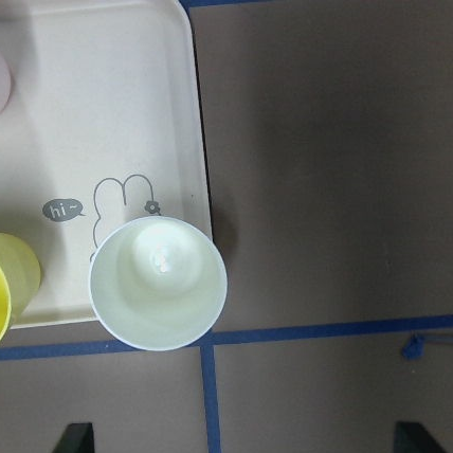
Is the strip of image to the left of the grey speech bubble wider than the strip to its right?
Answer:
no
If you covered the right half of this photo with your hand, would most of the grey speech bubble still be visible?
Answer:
yes
